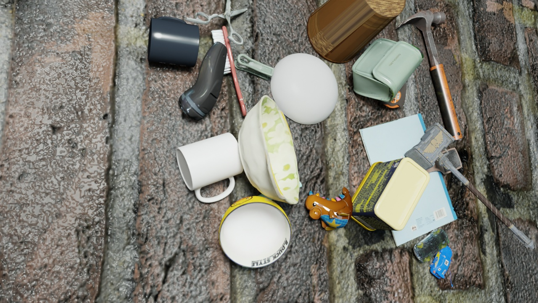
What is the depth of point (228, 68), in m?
0.695
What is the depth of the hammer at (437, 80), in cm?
90.2
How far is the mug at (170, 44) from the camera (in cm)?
66.9
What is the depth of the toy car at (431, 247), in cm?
81.1
